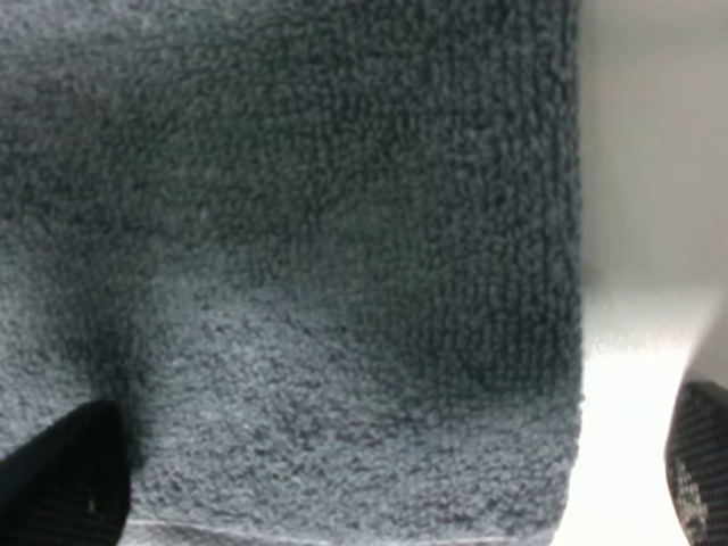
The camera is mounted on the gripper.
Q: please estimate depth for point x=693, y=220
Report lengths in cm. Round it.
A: Point x=693, y=220 sits about 10 cm away.
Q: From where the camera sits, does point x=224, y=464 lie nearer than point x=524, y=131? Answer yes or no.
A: No
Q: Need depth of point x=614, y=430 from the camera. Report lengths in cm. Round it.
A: About 12 cm.
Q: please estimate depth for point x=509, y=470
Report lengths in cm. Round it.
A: 12 cm or so.
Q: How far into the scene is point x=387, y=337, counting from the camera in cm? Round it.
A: About 11 cm.
